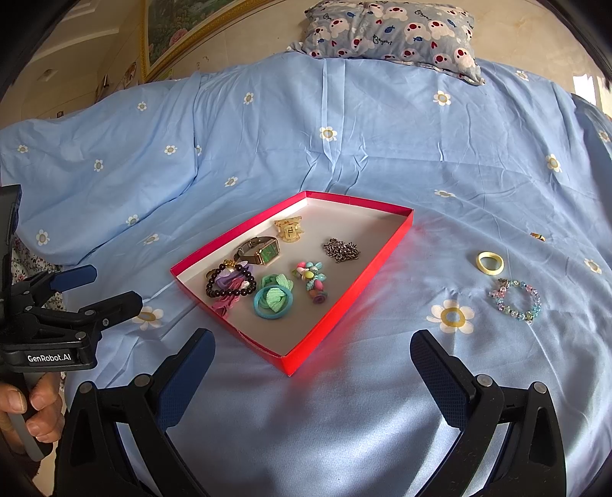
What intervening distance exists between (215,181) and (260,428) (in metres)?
0.75

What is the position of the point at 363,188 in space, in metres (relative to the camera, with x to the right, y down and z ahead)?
(0.106, -0.150, 0.455)

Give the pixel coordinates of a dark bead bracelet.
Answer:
(230, 285)

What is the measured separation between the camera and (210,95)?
68.3 cm

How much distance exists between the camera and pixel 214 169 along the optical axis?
28.92 inches

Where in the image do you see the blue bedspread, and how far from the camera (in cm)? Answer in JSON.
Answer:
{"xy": [268, 153], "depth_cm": 62.1}

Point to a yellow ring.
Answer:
[490,263]

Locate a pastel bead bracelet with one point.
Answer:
(516, 300)

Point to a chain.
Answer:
(341,249)

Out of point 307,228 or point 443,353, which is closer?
point 443,353

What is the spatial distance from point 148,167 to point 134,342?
0.75m

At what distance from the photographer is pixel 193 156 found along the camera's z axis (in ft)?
2.47

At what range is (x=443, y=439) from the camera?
93 mm

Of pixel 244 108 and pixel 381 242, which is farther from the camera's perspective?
pixel 244 108

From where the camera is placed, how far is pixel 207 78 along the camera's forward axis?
765mm

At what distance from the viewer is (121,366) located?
163 mm

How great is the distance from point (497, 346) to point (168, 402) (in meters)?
0.22

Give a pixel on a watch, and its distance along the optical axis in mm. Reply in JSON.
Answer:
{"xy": [260, 250], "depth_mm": 287}

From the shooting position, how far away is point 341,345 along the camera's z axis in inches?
6.95

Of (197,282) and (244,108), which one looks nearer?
(197,282)

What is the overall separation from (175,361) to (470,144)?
620mm

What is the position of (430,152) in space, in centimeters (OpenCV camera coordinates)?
(27.8, -25.5, 45.4)

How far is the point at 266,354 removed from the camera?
159 mm
